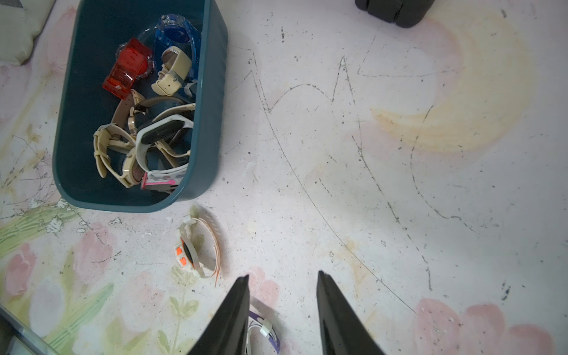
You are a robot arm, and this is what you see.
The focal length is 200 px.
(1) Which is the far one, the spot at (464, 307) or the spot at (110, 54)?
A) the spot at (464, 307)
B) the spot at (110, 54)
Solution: B) the spot at (110, 54)
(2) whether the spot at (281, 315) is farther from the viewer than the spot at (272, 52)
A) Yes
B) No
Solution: B) No
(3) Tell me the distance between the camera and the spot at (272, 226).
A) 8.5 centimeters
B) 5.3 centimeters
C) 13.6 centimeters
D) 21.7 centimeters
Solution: D) 21.7 centimeters
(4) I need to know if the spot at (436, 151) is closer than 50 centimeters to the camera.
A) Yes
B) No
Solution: A) Yes
